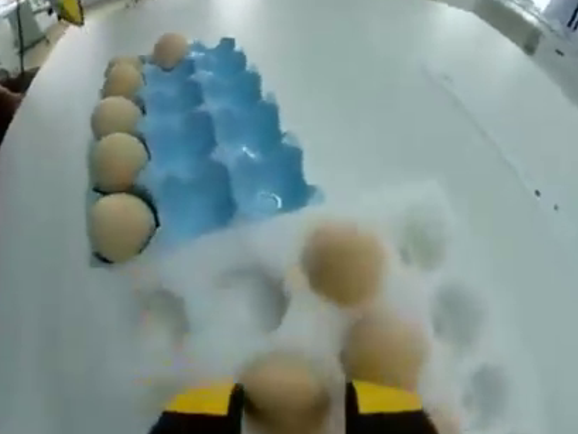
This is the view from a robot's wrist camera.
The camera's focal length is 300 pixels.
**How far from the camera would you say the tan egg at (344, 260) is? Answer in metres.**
~0.138 metres.

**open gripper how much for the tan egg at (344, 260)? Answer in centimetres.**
~4.3 centimetres.

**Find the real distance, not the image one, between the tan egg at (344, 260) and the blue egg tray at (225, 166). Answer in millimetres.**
~91 millimetres.

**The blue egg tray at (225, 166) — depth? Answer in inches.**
~6.7 inches.

